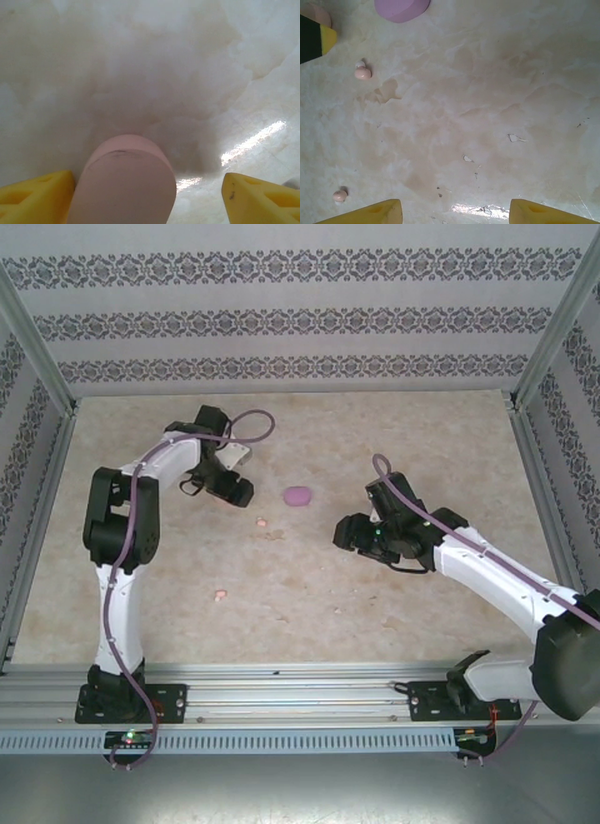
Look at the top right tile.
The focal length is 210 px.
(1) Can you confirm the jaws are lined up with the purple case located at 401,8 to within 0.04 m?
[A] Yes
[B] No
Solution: [B] No
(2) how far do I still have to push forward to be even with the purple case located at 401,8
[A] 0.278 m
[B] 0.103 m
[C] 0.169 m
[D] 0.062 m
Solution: [C] 0.169 m
